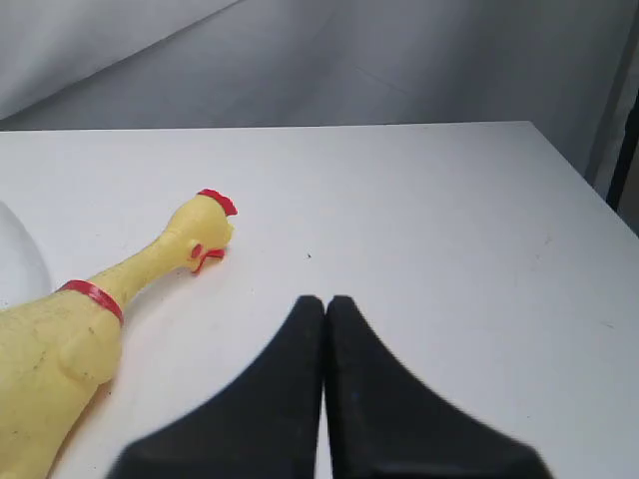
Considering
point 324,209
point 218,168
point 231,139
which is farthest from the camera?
point 231,139

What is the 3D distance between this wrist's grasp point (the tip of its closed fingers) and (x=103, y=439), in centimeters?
23.4

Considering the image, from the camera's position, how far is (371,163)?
584 mm

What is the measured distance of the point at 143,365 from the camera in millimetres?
338

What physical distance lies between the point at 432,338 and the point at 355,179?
0.24 meters

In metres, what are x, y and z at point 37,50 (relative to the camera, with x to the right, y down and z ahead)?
(-0.427, -0.258, 0.755)

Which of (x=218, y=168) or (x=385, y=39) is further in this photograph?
(x=385, y=39)

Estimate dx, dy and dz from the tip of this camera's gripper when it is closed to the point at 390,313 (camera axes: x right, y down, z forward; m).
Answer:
(0.054, 0.038, 0.256)

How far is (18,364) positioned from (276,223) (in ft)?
0.86

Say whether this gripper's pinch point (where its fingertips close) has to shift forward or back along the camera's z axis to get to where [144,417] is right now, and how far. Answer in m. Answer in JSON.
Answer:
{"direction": "forward", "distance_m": 0.184}

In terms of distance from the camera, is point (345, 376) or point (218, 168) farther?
point (218, 168)

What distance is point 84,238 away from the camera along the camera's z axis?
1.525 ft

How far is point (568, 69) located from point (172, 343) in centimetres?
68.4

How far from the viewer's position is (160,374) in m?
0.33

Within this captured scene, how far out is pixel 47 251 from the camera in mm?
446

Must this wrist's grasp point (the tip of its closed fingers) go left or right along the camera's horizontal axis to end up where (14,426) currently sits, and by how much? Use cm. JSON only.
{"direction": "left", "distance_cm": 15.2}

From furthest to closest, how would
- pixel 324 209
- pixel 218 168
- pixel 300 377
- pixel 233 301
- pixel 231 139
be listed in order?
pixel 231 139
pixel 218 168
pixel 324 209
pixel 233 301
pixel 300 377

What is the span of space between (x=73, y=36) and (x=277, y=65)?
0.999 ft

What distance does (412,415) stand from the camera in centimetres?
6.6

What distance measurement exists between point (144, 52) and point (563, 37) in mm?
612

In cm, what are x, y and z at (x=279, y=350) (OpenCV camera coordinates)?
(-0.7, 2.3, 8.8)

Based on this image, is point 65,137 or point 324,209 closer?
point 324,209

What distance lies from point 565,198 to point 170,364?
0.41 meters

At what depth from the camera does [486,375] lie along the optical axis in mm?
327

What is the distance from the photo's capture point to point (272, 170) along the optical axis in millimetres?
573

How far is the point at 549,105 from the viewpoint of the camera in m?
0.76

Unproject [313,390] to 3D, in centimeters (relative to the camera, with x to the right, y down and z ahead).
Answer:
(-0.1, 2.6, 7.5)
